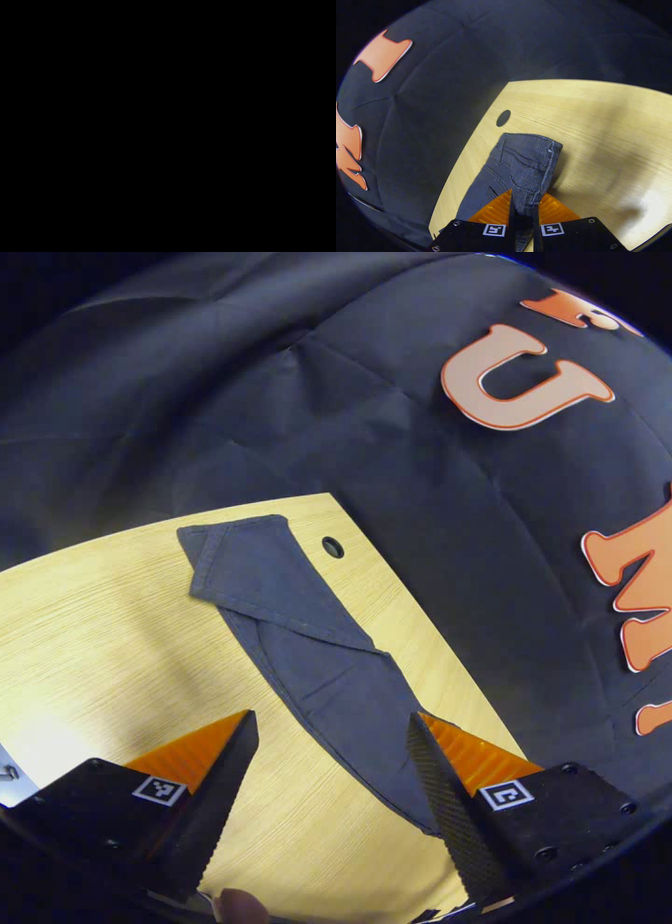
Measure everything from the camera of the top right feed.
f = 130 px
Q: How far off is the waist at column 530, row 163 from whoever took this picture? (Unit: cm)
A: 14.2 cm
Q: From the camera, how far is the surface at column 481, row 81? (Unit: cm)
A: 41.1 cm
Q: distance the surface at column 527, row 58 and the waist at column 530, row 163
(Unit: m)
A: 0.429 m
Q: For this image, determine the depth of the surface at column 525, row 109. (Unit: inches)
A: 11.6 in
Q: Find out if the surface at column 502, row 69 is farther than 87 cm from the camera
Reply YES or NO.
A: NO
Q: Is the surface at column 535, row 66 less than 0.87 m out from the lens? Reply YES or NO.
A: YES
